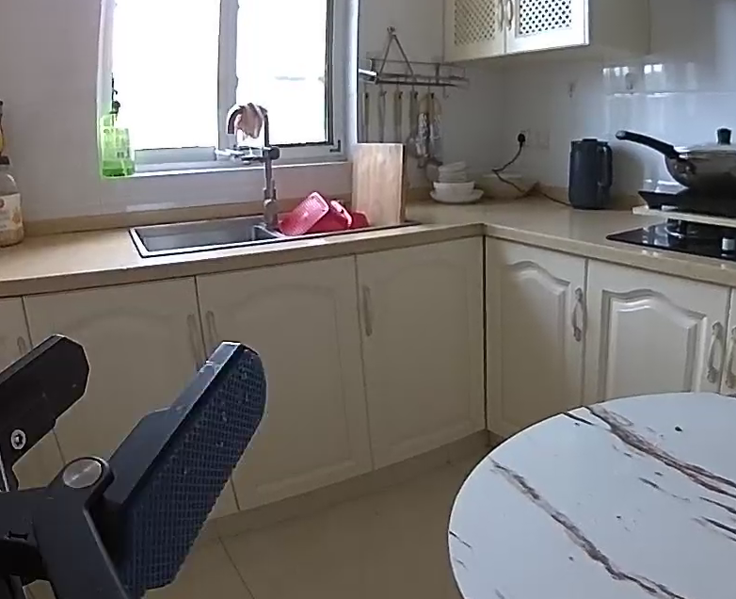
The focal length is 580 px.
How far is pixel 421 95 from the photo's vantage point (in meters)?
2.17

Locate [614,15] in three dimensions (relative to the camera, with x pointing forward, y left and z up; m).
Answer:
(1.554, -0.756, 0.886)

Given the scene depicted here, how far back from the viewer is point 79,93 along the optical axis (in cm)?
160.9

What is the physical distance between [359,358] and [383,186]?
1.803 ft

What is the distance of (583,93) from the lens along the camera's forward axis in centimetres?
195.8

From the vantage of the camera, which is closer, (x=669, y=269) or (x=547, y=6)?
(x=669, y=269)

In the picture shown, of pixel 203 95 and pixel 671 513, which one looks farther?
pixel 203 95

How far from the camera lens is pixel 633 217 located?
166.5cm

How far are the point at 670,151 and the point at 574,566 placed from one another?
1123mm

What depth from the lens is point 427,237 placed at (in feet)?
5.45

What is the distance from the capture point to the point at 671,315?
1204 mm

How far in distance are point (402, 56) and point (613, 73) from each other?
80.7 cm

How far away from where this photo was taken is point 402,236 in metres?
1.62

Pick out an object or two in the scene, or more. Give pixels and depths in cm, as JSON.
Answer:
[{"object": "round table", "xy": [659, 556], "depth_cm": 46.3}]

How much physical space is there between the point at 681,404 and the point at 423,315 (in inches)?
40.67

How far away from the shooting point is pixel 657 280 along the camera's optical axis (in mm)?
1222

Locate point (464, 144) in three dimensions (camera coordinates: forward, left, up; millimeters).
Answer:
(2295, -388, 631)
